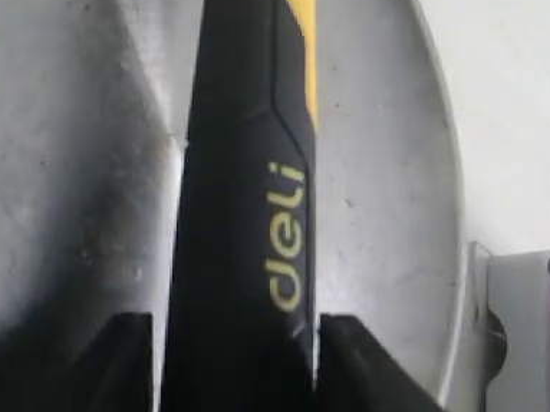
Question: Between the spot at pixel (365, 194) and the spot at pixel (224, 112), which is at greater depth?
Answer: The spot at pixel (365, 194) is farther.

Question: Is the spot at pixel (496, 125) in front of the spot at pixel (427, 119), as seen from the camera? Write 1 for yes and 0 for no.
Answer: 0

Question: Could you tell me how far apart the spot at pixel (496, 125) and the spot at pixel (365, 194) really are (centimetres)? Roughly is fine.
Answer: It's about 10 cm.

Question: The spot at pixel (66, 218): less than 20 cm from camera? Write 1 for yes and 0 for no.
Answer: 1

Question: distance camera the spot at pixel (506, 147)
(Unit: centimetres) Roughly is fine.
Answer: Around 28 cm.

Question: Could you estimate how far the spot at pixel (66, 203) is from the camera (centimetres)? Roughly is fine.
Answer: That's 14 cm.

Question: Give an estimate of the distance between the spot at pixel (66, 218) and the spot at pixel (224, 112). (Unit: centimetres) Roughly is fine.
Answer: It comes to 4 cm.

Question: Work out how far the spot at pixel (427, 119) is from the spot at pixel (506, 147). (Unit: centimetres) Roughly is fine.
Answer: I get 8 cm.

